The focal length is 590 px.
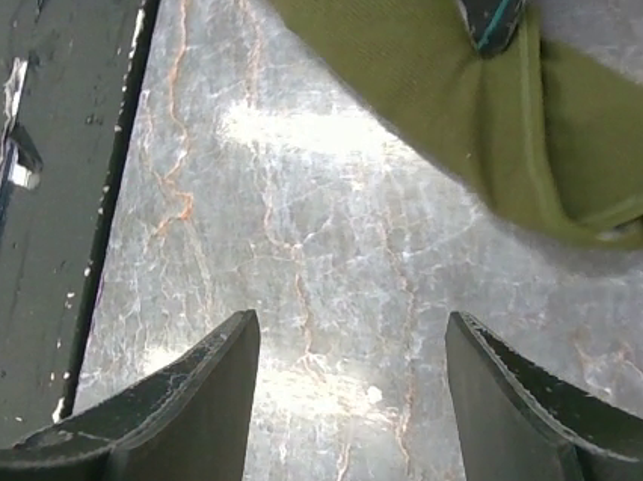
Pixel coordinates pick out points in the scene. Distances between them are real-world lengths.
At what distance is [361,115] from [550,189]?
0.316 feet

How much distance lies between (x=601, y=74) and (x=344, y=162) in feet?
0.398

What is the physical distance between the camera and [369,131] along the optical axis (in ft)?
0.933

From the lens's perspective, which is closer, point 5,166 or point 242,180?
point 242,180

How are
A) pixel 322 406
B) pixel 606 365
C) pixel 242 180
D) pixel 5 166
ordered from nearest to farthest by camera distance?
1. pixel 606 365
2. pixel 322 406
3. pixel 242 180
4. pixel 5 166

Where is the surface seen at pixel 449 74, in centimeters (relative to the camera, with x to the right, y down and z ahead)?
(5.8, -7.5, 26.3)

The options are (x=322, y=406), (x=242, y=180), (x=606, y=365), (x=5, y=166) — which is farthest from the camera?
(x=5, y=166)

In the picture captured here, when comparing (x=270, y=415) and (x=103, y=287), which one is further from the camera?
(x=103, y=287)

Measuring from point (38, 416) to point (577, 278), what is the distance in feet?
0.894

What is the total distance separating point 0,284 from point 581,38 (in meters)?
0.317

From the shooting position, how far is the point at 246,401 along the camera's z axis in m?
0.137

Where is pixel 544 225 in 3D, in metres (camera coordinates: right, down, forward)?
(0.094, -0.006, 0.244)

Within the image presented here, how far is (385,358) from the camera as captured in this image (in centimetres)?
26.9

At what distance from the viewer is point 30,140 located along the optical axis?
328 mm

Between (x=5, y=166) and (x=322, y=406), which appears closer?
(x=322, y=406)

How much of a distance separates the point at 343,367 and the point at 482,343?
15.9 cm

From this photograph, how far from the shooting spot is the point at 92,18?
33.0cm

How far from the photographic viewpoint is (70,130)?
12.76 inches

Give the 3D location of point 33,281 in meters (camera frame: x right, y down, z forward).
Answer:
(-0.150, 0.021, 0.318)

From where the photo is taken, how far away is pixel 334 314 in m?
0.277

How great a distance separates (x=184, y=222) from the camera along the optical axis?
30.2 cm

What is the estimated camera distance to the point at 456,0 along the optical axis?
24.8cm

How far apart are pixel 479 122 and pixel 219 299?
5.82 inches
